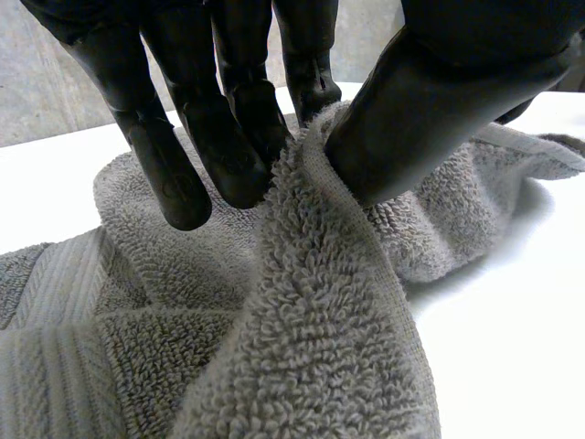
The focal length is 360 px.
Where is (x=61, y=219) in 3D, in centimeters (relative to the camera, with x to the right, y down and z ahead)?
(-24.2, -0.3, 37.2)

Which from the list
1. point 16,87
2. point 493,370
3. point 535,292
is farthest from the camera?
point 16,87

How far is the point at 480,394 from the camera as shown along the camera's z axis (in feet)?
0.57

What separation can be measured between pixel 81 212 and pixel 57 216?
24 millimetres

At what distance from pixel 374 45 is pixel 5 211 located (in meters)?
1.18

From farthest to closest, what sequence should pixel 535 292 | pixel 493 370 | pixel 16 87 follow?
pixel 16 87
pixel 535 292
pixel 493 370

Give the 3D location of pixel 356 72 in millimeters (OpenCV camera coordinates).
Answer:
(210, -503, 1199)

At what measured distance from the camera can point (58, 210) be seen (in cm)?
38.9

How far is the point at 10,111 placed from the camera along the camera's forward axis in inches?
22.24

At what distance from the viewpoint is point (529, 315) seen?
21.1cm

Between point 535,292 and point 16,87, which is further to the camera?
point 16,87

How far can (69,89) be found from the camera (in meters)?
0.61

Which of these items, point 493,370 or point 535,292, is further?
point 535,292

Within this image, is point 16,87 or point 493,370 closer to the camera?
point 493,370

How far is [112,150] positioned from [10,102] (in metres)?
0.18

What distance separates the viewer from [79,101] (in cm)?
63.2

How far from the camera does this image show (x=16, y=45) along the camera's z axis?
0.55 meters

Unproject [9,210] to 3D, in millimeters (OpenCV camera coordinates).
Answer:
(-312, -13, 390)

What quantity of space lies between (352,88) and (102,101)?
55.3 centimetres

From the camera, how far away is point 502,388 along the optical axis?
17.6 cm

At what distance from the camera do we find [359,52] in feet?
3.87

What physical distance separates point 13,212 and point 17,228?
42 mm

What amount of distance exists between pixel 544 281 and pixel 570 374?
6.9 cm
